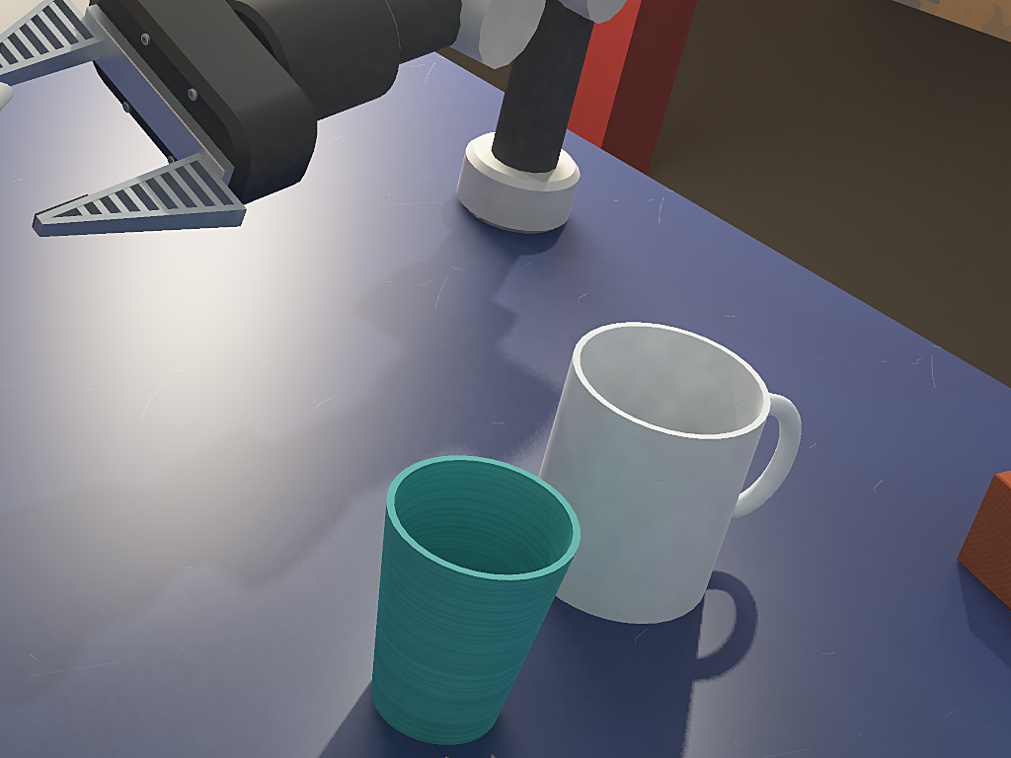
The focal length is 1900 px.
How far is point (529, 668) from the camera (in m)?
0.806
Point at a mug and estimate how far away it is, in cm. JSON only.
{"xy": [656, 475], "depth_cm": 80.2}
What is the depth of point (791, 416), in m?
0.866
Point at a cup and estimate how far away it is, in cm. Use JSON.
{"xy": [457, 613], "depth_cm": 70.9}
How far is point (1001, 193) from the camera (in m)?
2.902
